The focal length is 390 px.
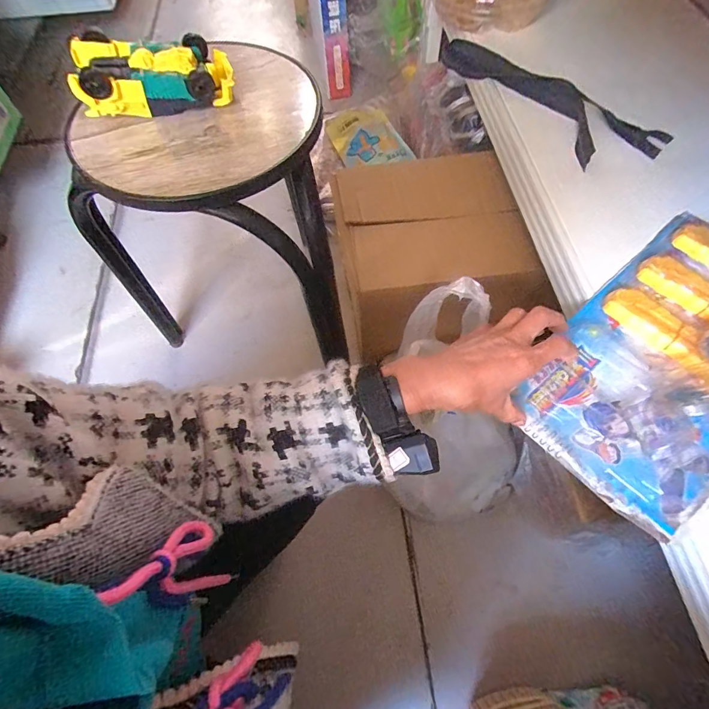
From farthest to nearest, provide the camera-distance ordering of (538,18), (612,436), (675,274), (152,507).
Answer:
(538,18), (675,274), (612,436), (152,507)

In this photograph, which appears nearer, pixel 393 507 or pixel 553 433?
pixel 553 433

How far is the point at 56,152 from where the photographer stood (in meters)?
1.074

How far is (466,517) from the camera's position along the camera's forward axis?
61.5 cm

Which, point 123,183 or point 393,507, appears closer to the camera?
point 123,183

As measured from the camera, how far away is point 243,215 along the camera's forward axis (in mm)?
410

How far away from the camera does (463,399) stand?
0.314 m

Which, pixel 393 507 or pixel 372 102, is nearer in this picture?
pixel 393 507

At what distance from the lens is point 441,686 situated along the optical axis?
22.06 inches

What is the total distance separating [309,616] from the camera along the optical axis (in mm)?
602

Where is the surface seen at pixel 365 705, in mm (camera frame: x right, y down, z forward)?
(16, 494, 550)

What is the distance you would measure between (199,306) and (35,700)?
2.552 feet

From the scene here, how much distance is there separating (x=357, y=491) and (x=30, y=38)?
1.677m

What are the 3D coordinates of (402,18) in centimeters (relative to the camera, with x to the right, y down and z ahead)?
(11.2, -77.9, 90.6)

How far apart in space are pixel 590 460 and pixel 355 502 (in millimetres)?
392

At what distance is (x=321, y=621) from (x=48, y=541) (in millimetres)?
534

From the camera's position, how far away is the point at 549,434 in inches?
14.22

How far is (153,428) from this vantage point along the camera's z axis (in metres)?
0.274

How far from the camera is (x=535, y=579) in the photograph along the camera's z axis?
0.605m

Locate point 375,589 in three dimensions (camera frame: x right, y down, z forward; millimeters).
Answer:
(34, 371, 618)

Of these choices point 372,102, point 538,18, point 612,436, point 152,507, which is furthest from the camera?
point 372,102

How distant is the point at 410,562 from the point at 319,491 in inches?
15.26

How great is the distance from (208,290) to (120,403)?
2.121ft
